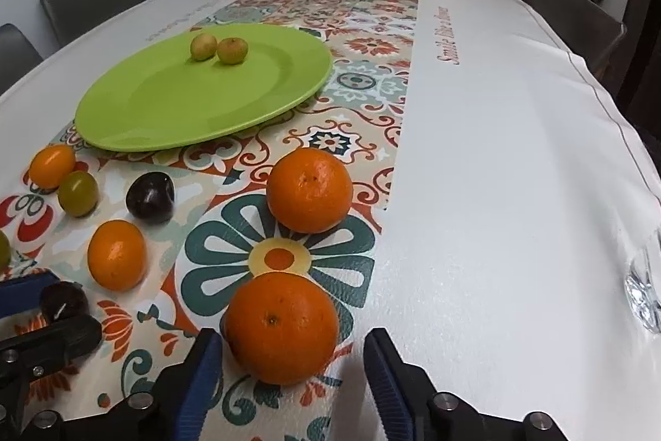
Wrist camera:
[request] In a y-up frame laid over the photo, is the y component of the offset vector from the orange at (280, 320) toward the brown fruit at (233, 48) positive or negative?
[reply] positive
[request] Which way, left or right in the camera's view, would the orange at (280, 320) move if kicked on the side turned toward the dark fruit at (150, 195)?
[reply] right
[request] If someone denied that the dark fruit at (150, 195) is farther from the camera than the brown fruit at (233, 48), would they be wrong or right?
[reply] right
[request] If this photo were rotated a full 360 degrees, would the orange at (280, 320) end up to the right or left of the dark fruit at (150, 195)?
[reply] right
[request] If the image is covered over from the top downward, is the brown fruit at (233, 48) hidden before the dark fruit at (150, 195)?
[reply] yes
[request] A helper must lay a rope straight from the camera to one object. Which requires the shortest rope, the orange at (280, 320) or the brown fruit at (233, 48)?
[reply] the orange
